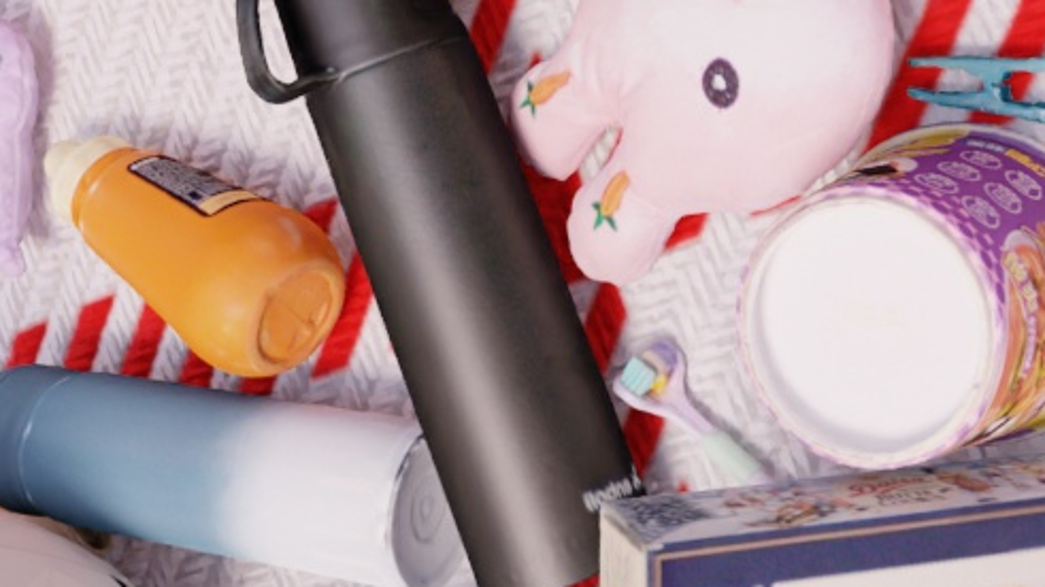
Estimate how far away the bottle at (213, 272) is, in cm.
77.4
